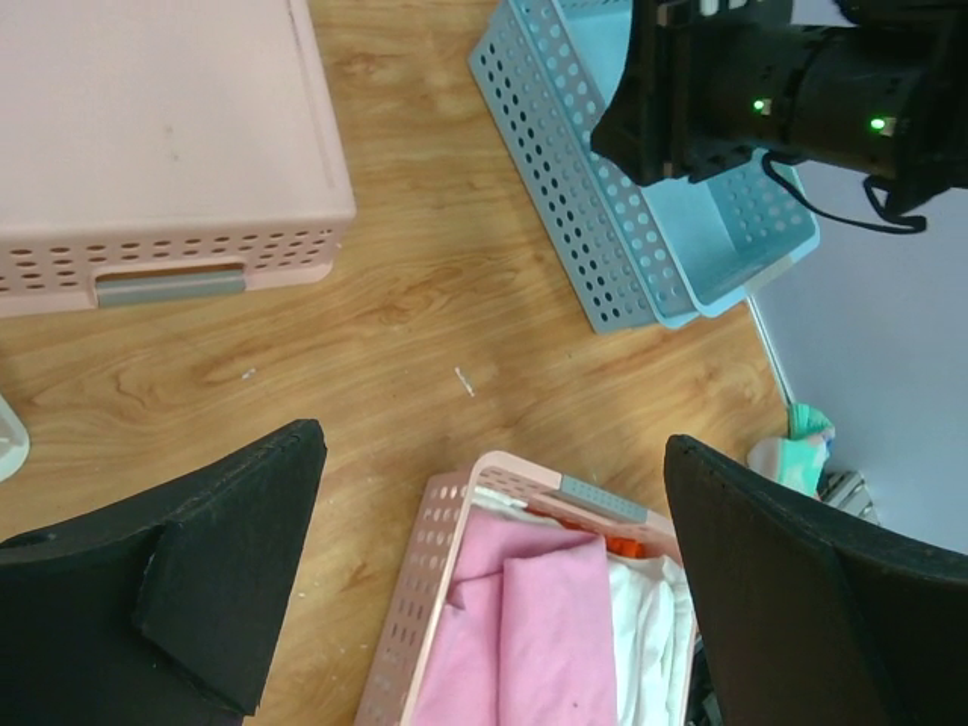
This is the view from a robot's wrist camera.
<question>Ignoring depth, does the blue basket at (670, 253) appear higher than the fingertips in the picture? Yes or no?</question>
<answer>Yes.</answer>
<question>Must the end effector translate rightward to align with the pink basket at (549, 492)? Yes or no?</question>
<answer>Yes.</answer>
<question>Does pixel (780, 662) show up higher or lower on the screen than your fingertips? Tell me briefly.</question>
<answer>Pixel (780, 662) is lower in the photo.</answer>
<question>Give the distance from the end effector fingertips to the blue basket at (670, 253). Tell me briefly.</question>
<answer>approx 32 cm</answer>
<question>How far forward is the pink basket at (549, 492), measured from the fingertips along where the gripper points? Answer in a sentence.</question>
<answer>It's 11 cm.</answer>
